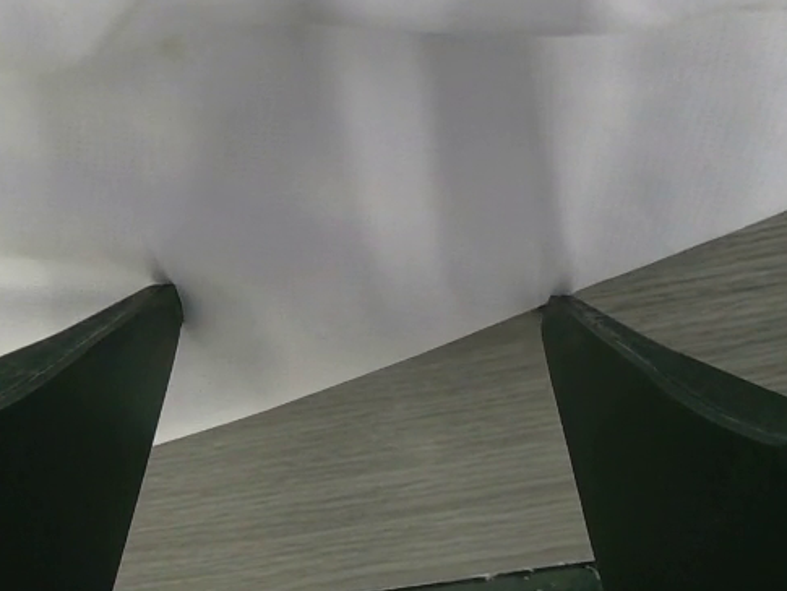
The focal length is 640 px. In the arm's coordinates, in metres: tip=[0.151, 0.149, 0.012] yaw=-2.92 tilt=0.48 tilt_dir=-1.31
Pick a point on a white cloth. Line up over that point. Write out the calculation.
White cloth: at (391, 94)
Where the gripper would land: (359, 305)
Gap right in the picture ≈ 0.007 m
Gap up in the picture ≈ 0.050 m
Picture right, in the arm's axes = (cos(yaw), sin(yaw)) = (cos(-2.92), sin(-2.92)) = (-0.976, -0.220)
Picture up, in the arm's axes = (-sin(yaw), cos(yaw)) = (0.220, -0.976)
Move = gap right × picture right + gap up × picture up = 0.007 × (-0.976, -0.220) + 0.050 × (0.220, -0.976) = (0.004, -0.050) m
Goal = tip + move = (0.151, 0.149) + (0.004, -0.050) = (0.155, 0.099) m
Distance to move = √(0.004² + (-0.050)²) = 0.050 m
Lined up to begin with (within 0.02 m)? 0.050 ≥ 0.02, so no
